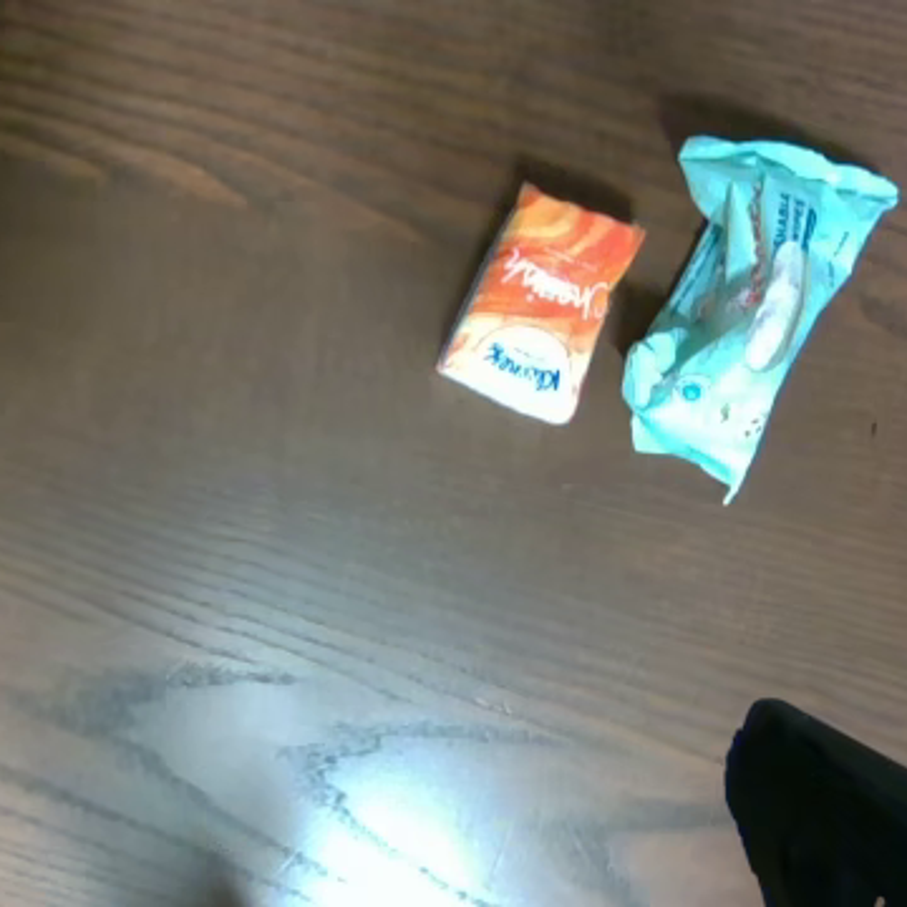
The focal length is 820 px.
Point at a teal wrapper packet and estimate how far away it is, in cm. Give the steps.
Location: (789, 205)
Edge pixels: (639, 448), (803, 150)
Size in pixels = sqrt((803 - 639)**2 + (448 - 150)**2) = 340 px
True size ~ 11.6 cm
Distance = focal length * true size / size in pixels = 820 * 11.6 / 340 = 28.0 cm
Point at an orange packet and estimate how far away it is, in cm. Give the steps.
Location: (520, 348)
Edge pixels: (501, 402), (578, 207)
Size in pixels = sqrt((578 - 501)**2 + (402 - 207)**2) = 210 px
True size ~ 7.2 cm
Distance = focal length * true size / size in pixels = 820 * 7.2 / 210 = 28.1 cm
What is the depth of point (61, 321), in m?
0.337
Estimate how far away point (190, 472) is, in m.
0.333
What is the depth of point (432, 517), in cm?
32.4
